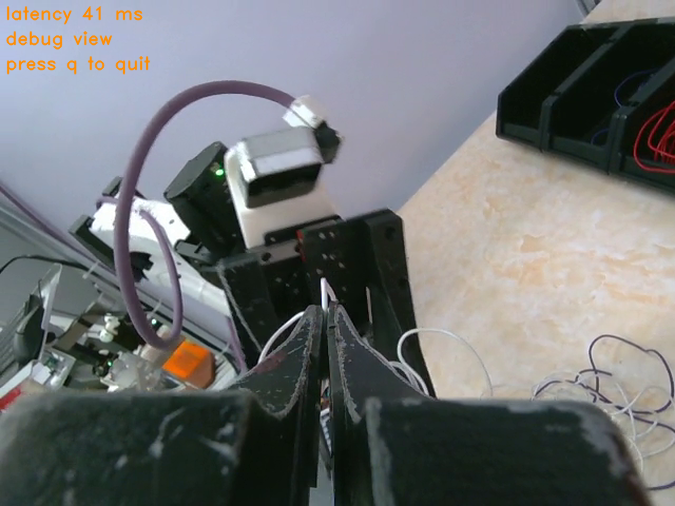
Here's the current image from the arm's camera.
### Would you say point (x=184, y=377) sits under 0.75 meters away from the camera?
No.

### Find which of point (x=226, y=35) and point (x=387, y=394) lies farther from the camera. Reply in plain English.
Point (x=226, y=35), it's more distant.

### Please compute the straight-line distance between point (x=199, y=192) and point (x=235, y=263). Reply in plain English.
About 0.081 meters.

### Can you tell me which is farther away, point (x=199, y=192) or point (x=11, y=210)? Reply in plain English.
Point (x=11, y=210), by depth.

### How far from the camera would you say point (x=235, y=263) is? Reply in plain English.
I'd estimate 0.215 meters.

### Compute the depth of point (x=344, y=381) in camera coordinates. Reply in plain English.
The camera is 0.082 meters from point (x=344, y=381).

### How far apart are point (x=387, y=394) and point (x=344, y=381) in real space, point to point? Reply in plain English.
About 0.010 meters, straight-line.

